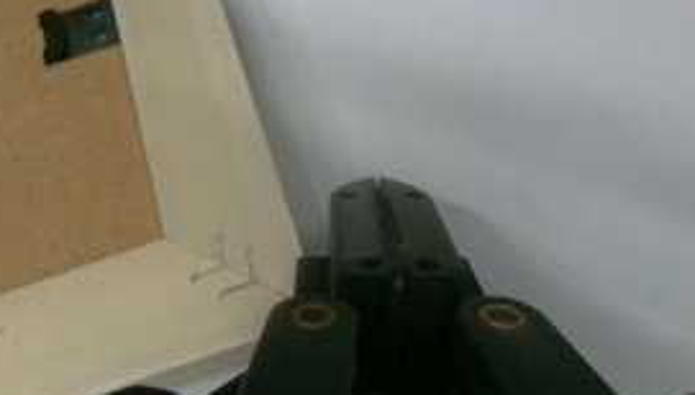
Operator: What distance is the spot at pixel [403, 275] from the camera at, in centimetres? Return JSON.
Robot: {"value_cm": 7.6}
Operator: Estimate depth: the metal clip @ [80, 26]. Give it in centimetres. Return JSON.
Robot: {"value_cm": 14.8}
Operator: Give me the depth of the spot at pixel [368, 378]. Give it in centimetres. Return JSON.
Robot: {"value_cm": 7.8}
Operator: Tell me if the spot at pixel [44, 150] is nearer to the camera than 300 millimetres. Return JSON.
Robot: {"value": true}
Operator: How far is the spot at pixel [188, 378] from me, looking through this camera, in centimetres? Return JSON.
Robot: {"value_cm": 9.6}
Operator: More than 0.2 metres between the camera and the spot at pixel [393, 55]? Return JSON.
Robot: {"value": false}
